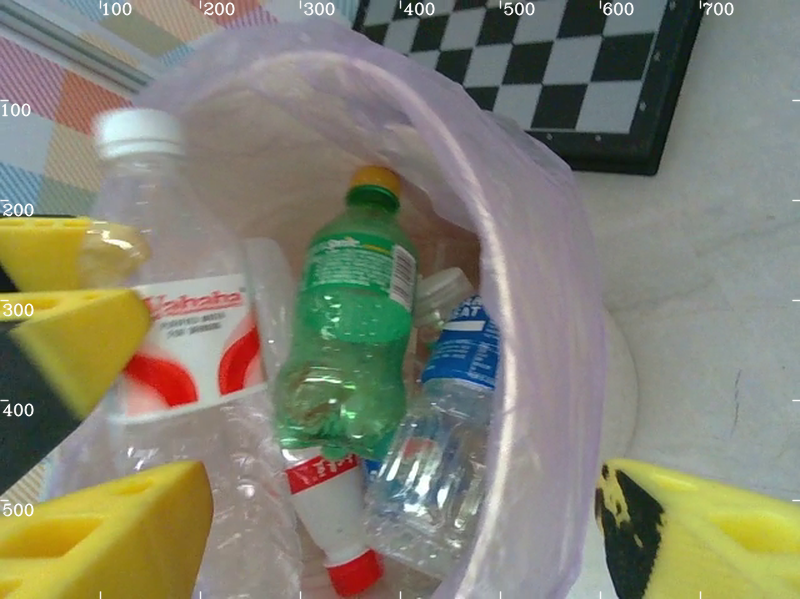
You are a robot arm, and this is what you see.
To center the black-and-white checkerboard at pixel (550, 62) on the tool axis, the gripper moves 0.13 m to the right and 0.07 m up.
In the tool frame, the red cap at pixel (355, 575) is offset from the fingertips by 0.02 m to the left, 0.17 m down and 0.10 m forward.
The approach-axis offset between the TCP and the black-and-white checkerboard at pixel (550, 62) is 0.39 m.
